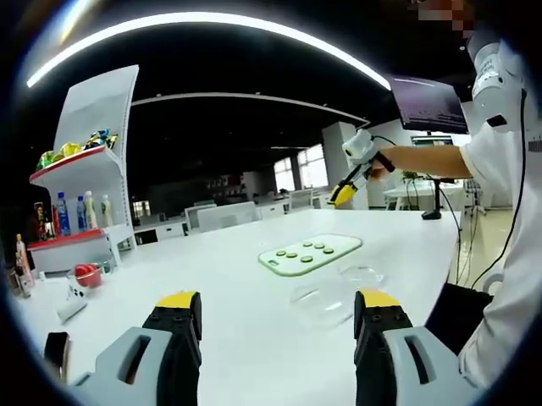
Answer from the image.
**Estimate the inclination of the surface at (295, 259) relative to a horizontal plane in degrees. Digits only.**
1

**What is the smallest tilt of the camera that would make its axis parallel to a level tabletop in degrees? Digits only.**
3

